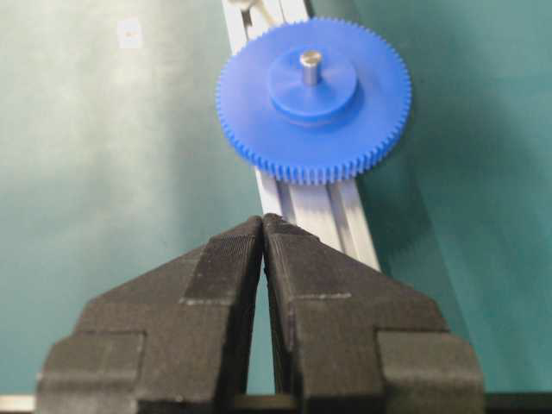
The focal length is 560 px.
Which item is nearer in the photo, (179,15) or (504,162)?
(504,162)

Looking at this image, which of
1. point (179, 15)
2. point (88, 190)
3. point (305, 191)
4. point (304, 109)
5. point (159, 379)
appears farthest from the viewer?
point (179, 15)

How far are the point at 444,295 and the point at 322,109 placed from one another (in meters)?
0.130

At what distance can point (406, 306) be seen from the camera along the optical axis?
82mm

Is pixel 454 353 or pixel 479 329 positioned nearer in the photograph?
pixel 454 353

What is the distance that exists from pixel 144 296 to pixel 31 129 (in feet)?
1.212

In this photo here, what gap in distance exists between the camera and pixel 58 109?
418 millimetres

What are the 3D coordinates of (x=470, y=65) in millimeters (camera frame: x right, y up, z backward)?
(141, 106, -399)

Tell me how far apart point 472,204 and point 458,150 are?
40mm

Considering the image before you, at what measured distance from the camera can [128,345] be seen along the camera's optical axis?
0.074 m

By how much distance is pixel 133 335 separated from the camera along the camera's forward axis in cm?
7.5

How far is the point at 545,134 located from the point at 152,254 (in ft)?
0.883

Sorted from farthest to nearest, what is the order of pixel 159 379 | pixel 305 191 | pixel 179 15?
pixel 179 15 > pixel 305 191 > pixel 159 379

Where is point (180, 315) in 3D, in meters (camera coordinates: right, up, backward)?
(-0.013, -0.014, -0.079)

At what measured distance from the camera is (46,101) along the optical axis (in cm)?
42.3

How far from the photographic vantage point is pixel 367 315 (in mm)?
80

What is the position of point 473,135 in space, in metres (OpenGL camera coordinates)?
(0.134, 0.053, -0.374)

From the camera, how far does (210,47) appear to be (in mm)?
430

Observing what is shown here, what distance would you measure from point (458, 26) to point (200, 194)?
22.9 cm

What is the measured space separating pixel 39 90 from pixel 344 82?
0.809 ft

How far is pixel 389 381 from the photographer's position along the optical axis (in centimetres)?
7.0

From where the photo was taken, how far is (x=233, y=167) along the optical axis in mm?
381

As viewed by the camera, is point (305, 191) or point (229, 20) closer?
point (305, 191)
